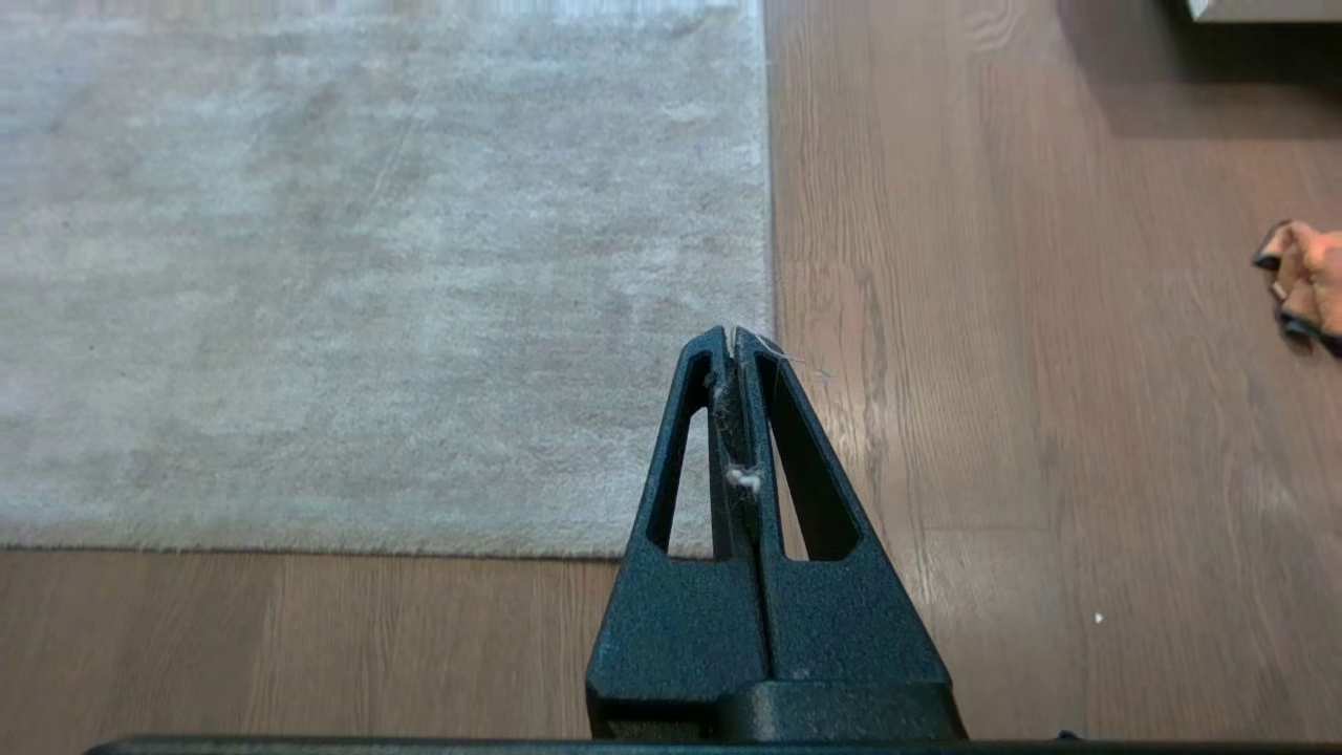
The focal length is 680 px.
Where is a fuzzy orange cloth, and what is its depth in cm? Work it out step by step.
Position in the image: (1297, 253)
Endpoints: (1297, 221), (1297, 337)
Span in pixels = 337 − 221 = 116 px
Physical span ≈ 12.9 cm
Distance from the camera = focal length × physical span / span in pixels = 680 × 12.9 / 116 = 75.6 cm
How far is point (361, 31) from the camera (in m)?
0.91
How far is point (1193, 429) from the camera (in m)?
0.71
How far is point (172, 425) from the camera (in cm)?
72.2
